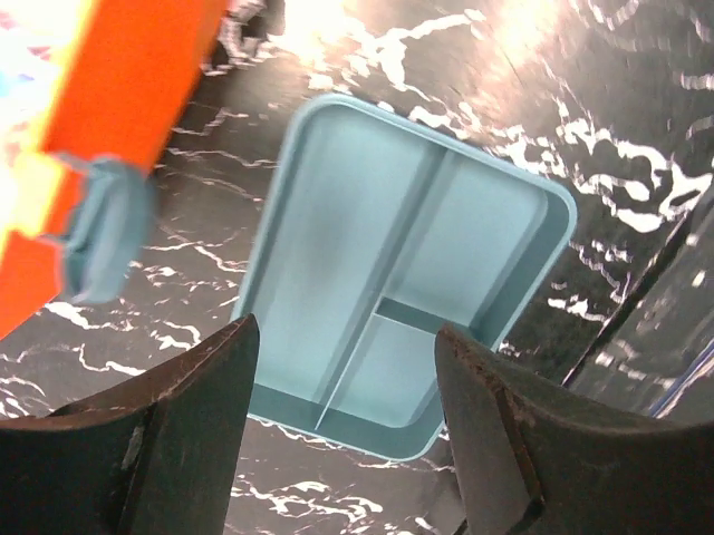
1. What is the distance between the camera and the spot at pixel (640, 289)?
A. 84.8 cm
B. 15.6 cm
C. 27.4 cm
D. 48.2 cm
C.
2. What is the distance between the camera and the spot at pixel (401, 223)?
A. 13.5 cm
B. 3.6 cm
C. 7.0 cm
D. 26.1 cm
D.
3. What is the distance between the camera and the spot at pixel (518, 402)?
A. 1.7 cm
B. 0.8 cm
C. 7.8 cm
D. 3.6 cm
C.
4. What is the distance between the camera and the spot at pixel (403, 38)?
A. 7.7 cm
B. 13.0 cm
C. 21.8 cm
C.
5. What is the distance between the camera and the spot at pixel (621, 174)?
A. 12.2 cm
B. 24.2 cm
B.
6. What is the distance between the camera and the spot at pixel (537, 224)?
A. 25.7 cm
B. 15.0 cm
A.
